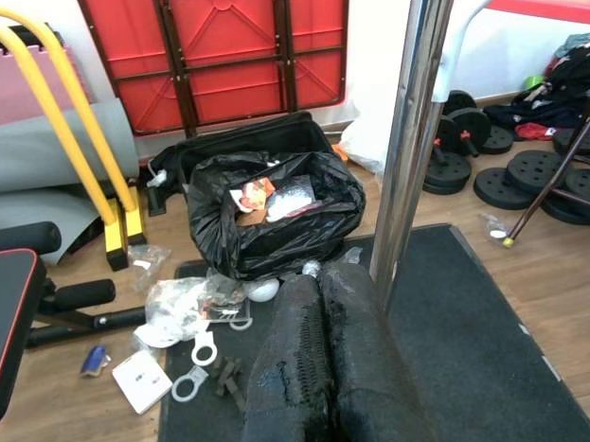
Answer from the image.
Point (217,241) lies at roughly 1019 mm from the camera.
In this image, the depth of the open black rubbish bag at pixel (276,210) is roughly 1197 mm.
The depth of point (100,144) is 1189 mm.
Looking through the camera, point (263,52) is about 1375 mm away.
As the crow flies, point (217,241) to the open black rubbish bag at pixel (276,210) is 248 mm.
Depth comparison of point (247,286) and point (21,266): the farther is point (247,286).
Between point (338,74) and point (158,262), the more distant from the lens is point (338,74).
The distance of point (158,262) from point (263,52) is about 825 mm.
